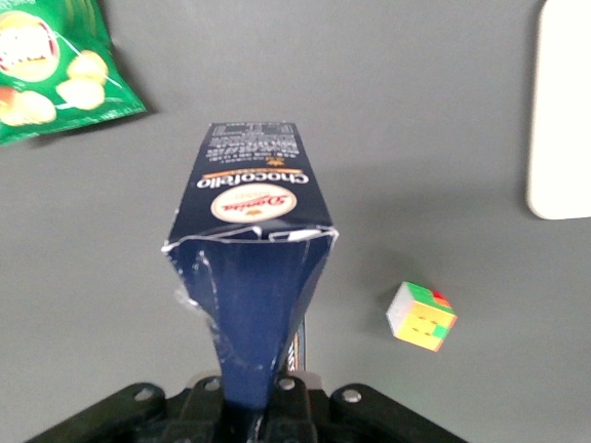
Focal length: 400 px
Do you see a cookie box anywhere? Write 1 for yes and 0 for no.

1

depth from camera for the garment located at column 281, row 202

I'd need a view that shows the garment, and this one doesn't.

Let me know whether pixel column 28, row 224 is farther from the camera than 110 centimetres. Write 1 for yes and 0 for no.

0

Depth to pixel column 221, row 109, please.

It's roughly 39.5 centimetres from the lens.

